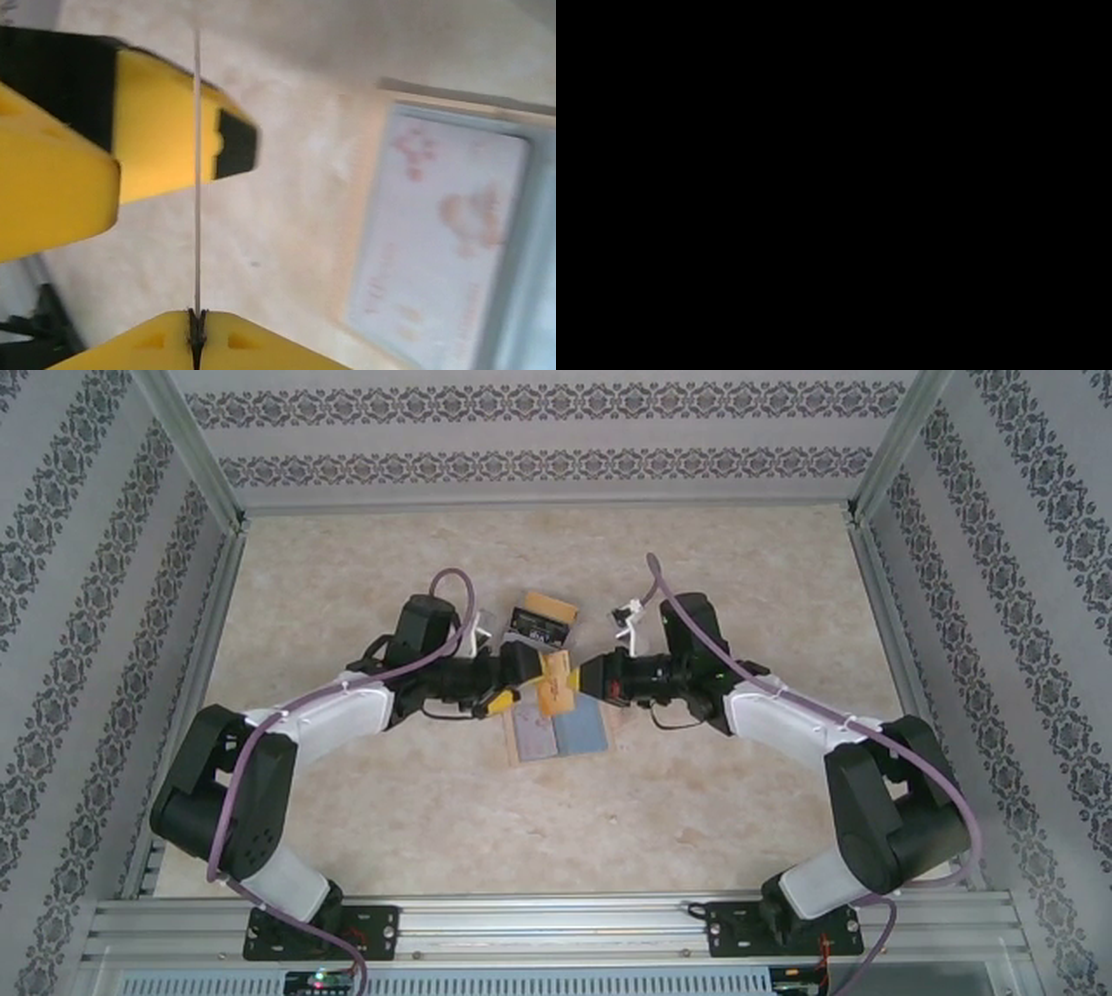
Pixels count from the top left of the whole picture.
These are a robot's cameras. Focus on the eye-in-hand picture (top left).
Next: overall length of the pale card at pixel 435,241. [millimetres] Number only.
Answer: 89
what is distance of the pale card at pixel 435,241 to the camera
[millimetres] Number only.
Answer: 199
